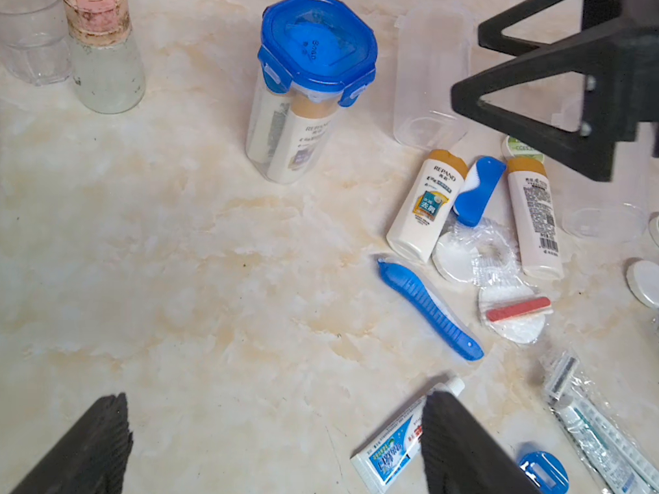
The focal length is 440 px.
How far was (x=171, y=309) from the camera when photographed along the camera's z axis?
1.122 ft

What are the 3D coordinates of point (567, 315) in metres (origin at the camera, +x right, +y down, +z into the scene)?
(0.215, 0.053, 0.452)

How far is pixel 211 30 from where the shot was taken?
452 mm

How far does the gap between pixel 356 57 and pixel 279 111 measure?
0.221 feet

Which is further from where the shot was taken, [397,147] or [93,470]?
[397,147]

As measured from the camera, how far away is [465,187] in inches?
18.09

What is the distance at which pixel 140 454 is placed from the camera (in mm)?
305

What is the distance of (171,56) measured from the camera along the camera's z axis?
42.3 centimetres

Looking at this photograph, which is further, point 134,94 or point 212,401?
point 134,94

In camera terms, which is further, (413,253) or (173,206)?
(413,253)

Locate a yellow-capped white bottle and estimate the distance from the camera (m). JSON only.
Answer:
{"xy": [307, 132], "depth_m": 0.333}

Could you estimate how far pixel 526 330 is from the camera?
42.5 cm

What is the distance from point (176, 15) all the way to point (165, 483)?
1.379 feet

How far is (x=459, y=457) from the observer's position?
89mm

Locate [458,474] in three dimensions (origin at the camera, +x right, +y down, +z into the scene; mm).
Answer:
(22, 37, 90)

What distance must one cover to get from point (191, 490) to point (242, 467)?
0.04 m

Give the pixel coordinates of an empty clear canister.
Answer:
[432,69]

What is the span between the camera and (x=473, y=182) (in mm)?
468

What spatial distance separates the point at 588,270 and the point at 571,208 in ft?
0.20
